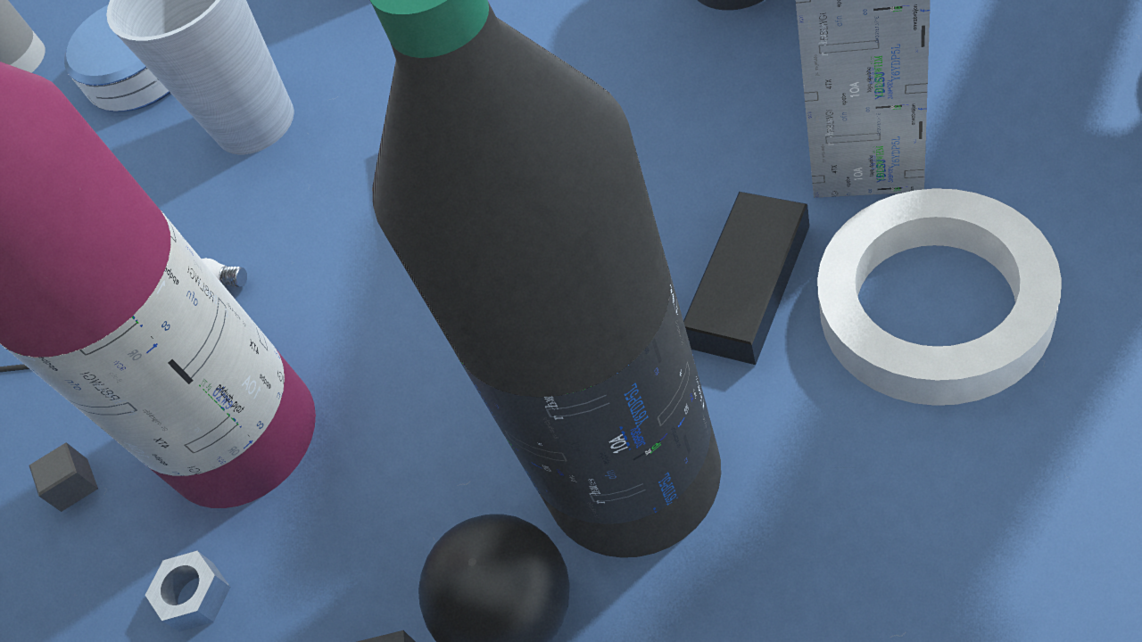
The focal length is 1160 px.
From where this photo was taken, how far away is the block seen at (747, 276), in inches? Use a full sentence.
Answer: The block seen at (747, 276) lies at roughly 23.1 inches from the camera.
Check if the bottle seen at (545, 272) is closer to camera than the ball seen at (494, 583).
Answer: Yes.
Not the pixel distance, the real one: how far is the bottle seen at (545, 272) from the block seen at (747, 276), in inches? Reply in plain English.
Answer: Straight-line distance, the bottle seen at (545, 272) to the block seen at (747, 276): 9.8 inches.
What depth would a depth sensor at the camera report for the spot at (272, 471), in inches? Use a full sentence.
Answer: Measured from the camera, the spot at (272, 471) is 23.6 inches away.
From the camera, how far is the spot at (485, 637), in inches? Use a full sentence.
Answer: Along the camera's viewing axis, the spot at (485, 637) is 19.0 inches out.
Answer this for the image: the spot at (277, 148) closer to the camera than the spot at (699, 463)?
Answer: No.
